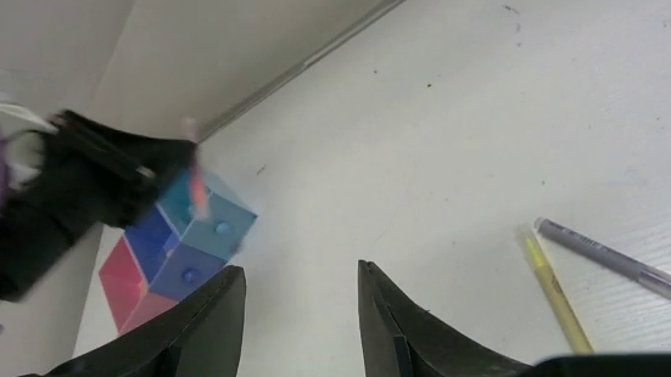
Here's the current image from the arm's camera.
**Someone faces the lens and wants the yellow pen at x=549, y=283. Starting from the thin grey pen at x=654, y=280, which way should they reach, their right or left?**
Right.

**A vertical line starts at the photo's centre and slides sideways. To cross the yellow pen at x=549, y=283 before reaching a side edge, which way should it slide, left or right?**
Right.

